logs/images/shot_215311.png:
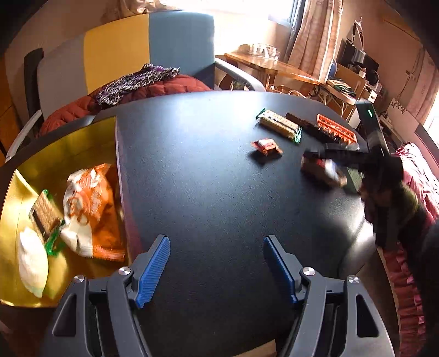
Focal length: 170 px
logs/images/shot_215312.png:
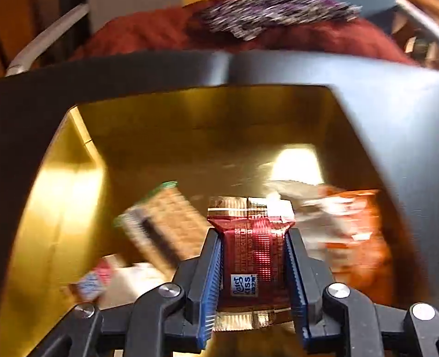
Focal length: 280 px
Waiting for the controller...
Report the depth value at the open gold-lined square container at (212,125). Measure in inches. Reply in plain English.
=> It's roughly 11.4 inches from the lens.
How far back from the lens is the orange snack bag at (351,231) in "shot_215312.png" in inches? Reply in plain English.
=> I'd estimate 5.7 inches.
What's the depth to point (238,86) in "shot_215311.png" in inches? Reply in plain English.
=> 44.1 inches.
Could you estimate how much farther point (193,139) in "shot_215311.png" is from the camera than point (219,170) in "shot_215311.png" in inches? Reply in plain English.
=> It's 1.6 inches deeper.
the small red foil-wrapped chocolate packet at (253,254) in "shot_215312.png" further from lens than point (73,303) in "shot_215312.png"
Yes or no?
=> No
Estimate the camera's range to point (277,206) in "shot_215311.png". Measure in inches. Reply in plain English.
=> 8.7 inches or so.
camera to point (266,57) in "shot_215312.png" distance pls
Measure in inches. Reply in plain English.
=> I'd say 16.0 inches.
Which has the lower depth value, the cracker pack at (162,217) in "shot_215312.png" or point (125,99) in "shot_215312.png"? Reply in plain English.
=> The cracker pack at (162,217) in "shot_215312.png" is closer.
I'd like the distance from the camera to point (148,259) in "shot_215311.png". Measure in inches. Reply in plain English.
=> About 3.3 inches from the camera.
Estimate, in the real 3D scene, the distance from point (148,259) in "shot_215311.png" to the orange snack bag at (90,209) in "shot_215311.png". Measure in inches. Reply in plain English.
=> Roughly 4.1 inches in a straight line.
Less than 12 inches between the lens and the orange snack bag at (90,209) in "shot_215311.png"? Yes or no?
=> Yes
